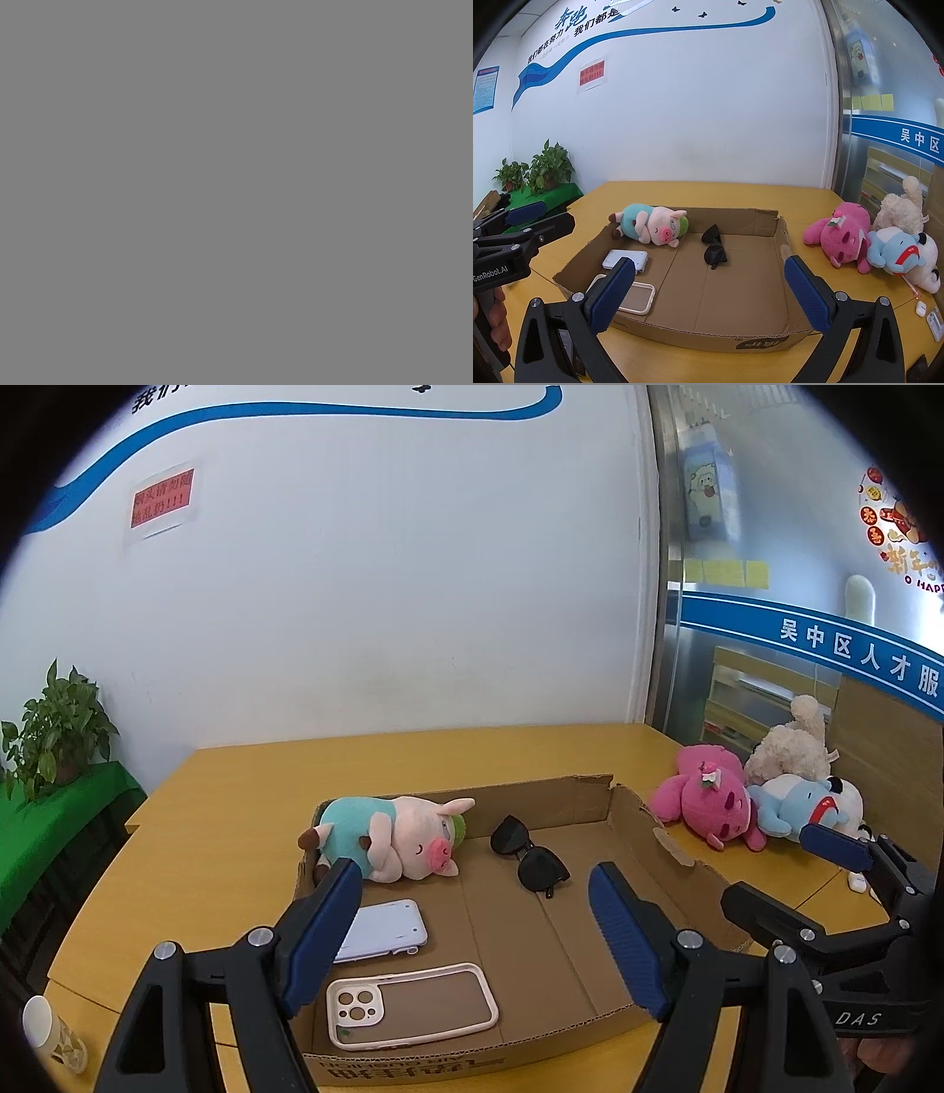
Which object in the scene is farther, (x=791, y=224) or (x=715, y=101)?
(x=715, y=101)

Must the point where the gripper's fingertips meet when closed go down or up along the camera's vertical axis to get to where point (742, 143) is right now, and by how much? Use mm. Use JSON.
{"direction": "up", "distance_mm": 330}

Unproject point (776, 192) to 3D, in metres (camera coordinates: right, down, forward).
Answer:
(0.311, -0.055, 0.793)

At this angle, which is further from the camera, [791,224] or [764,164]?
[764,164]

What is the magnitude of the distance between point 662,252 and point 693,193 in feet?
1.29

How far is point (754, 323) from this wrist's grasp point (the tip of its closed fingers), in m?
0.22

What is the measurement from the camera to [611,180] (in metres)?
1.02

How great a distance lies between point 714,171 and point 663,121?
372mm

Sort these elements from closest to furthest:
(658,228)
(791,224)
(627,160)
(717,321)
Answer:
(717,321), (658,228), (791,224), (627,160)

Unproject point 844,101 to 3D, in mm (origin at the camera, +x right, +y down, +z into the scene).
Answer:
(694, -522, 613)

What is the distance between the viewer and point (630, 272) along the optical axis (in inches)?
3.88

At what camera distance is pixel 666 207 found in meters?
0.50

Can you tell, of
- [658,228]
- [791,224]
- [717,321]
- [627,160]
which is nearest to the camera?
[717,321]

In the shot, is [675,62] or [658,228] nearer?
[658,228]

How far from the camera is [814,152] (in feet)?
2.59

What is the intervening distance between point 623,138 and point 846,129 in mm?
1212

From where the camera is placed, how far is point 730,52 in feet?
2.09

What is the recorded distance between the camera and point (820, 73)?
23.62 inches

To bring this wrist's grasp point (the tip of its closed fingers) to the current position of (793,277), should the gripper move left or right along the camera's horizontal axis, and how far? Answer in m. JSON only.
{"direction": "right", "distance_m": 0.049}

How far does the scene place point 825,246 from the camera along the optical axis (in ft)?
1.23

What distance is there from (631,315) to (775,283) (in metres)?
0.29

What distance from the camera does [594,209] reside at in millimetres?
664

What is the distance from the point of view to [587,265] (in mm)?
312

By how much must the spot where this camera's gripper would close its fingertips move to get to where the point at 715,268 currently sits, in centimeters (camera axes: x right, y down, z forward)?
(1.5, 10.5, 25.4)

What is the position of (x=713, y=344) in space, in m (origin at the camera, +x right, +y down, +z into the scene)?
(0.007, 0.190, 0.191)

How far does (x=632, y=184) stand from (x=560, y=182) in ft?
2.23

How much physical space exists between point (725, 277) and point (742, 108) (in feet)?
2.42
